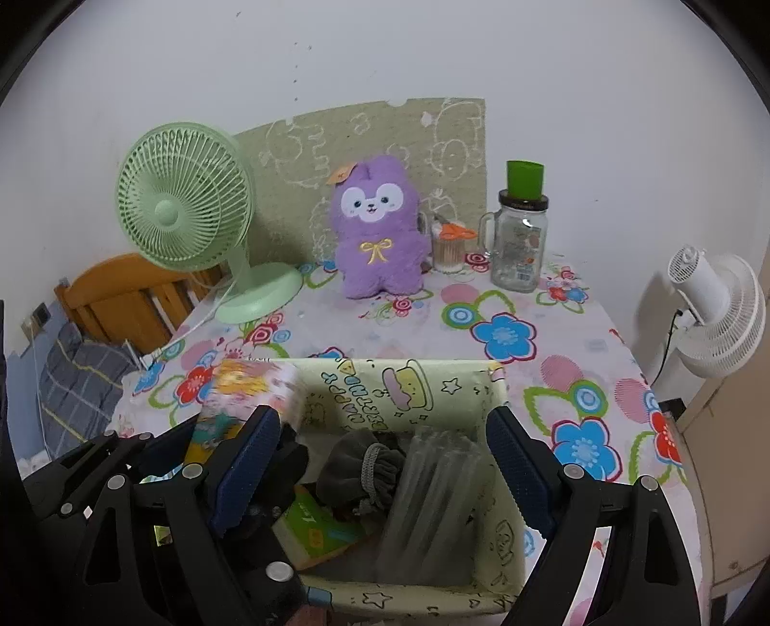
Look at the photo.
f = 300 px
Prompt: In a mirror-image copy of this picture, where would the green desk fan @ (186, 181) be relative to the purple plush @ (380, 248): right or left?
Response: right

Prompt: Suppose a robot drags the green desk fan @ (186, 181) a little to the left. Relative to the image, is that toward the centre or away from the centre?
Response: away from the centre

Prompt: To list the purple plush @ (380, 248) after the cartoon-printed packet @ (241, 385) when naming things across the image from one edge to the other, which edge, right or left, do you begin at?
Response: left

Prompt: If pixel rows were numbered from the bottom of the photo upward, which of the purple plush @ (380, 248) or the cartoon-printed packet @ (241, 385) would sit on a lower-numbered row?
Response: the cartoon-printed packet

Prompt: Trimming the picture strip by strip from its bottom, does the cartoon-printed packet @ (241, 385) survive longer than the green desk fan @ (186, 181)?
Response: no

